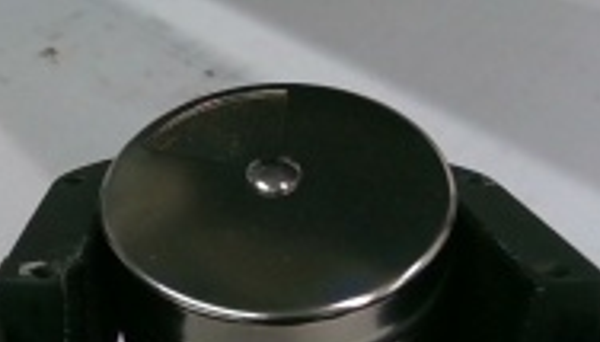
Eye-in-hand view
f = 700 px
### Which of the spot at (43, 20) or the shiny steel canister at pixel (279, 273) is the shorter distance from the camera?
Options: the spot at (43, 20) | the shiny steel canister at pixel (279, 273)
the shiny steel canister at pixel (279, 273)

### Is the spot at (467, 4) further away from the camera than the spot at (333, 142)?
Options: Yes | No
Yes

### Could you estimate how far the spot at (531, 129) is from the camera?
Options: 0.124 meters | 0.476 meters | 0.243 meters | 0.063 meters
0.243 meters

### From this vantage point, how far off is the spot at (311, 158)?
Options: 0.070 meters | 0.033 meters
0.070 meters

### what is distance of the spot at (180, 164) to the camera
Options: 0.151 meters | 0.103 meters | 0.070 meters
0.070 meters

